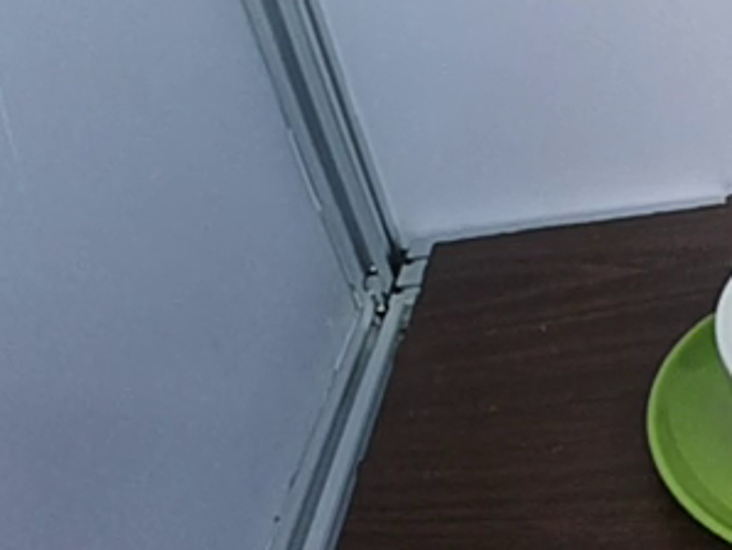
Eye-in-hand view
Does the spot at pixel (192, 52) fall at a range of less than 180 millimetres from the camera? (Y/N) N
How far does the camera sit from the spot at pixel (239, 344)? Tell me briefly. It's about 392 millimetres away.
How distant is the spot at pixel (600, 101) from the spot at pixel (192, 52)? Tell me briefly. It's about 227 millimetres.
